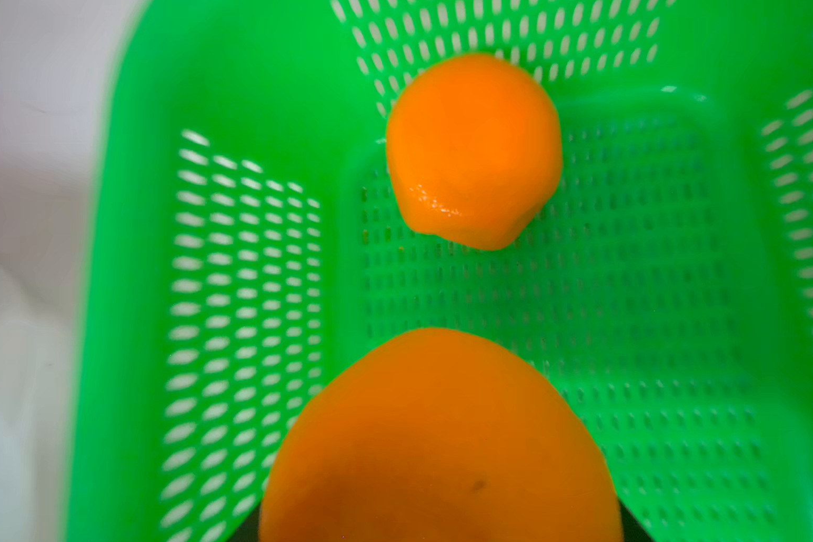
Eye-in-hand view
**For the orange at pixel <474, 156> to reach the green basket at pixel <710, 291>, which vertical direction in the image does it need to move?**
down

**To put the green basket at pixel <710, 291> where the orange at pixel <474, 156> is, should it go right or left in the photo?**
left

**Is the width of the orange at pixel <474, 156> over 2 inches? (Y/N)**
Y.

